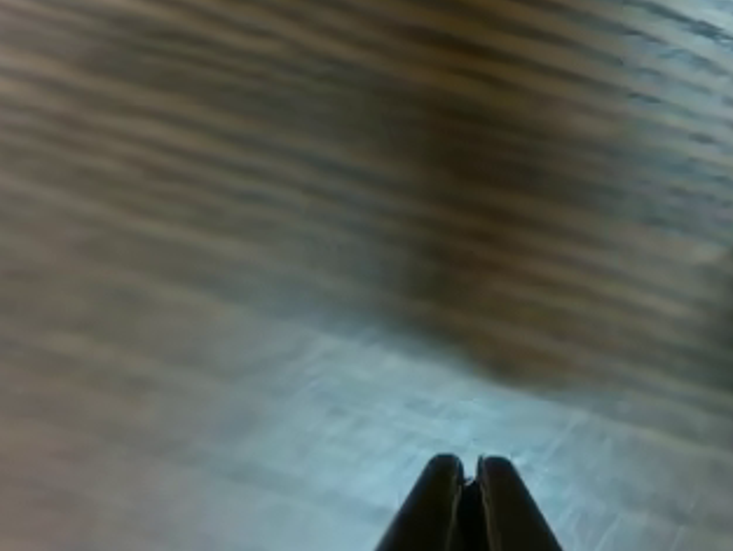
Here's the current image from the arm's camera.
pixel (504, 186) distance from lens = 10.3 cm
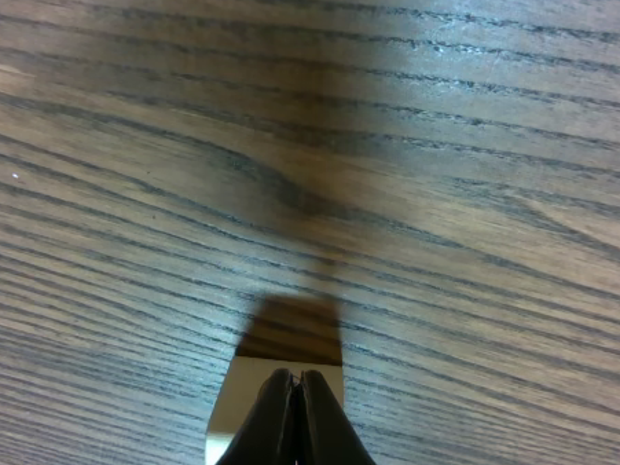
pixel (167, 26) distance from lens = 9.6 cm
